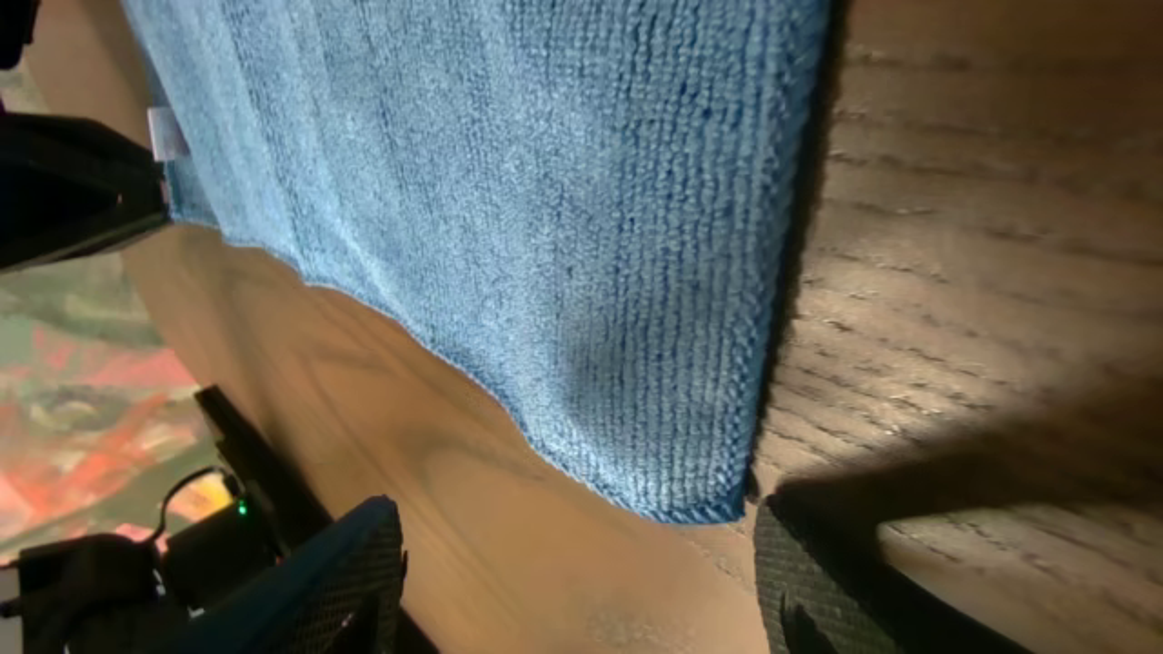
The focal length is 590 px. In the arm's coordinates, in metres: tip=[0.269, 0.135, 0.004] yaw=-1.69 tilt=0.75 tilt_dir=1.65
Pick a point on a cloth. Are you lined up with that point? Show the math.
Cloth: pixel (506, 164)
Going straight down, the gripper lands at: (635, 485)
Gap right in the picture ~ -0.037 m
Gap up in the picture ~ 0.049 m
Picture right, in the arm's axes = (cos(yaw), sin(yaw)) = (cos(-1.69), sin(-1.69)) = (-0.119, -0.993)
Picture up, in the arm's axes = (-sin(yaw), cos(yaw)) = (0.993, -0.119)
Move = gap right * picture right + gap up * picture up = -0.037 * (-0.119, -0.993) + 0.049 * (0.993, -0.119) = (0.053, 0.031) m
Goal = tip + move = (0.269, 0.135) + (0.053, 0.031) = (0.322, 0.166) m
Distance to move = sqrt(0.053**2 + 0.031**2) = 0.061 m
Lined up (within 0.02 m)? 0.061 >= 0.02, so no
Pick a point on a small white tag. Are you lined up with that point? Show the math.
Small white tag: pixel (168, 138)
Going straight down, the gripper lands at: (635, 485)
Gap right in the picture ~ -0.265 m
Gap up in the picture ~ 0.012 m
Picture right, in the arm's axes = (cos(yaw), sin(yaw)) = (cos(-1.69), sin(-1.69)) = (-0.119, -0.993)
Picture up, in the arm's axes = (-sin(yaw), cos(yaw)) = (0.993, -0.119)
Move = gap right * picture right + gap up * picture up = -0.265 * (-0.119, -0.993) + 0.012 * (0.993, -0.119) = (0.043, 0.262) m
Goal = tip + move = (0.269, 0.135) + (0.043, 0.262) = (0.312, 0.397) m
Distance to move = sqrt(0.043**2 + 0.262**2) = 0.266 m
Lined up (within 0.02 m)? 0.266 >= 0.02, so no
